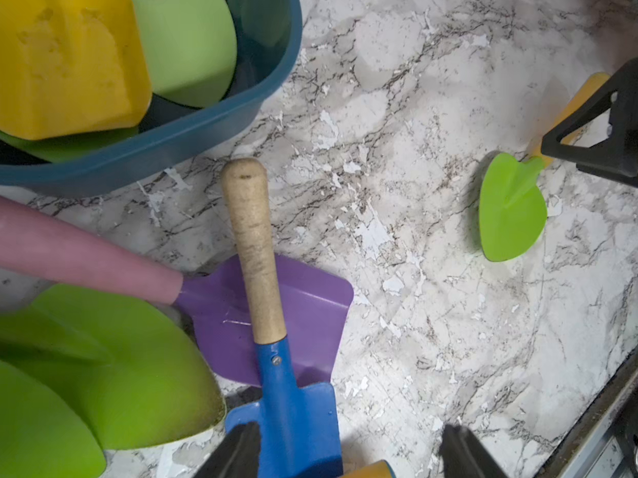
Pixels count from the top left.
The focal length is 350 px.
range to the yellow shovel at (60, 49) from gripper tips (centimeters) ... 21.8
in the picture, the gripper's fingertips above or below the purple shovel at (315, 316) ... below
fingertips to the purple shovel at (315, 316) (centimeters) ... 12.0
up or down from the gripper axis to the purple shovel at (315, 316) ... down
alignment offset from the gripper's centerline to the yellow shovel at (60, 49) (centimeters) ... left: 14.5 / up: 9.3
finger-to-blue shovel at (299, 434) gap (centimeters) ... 11.4
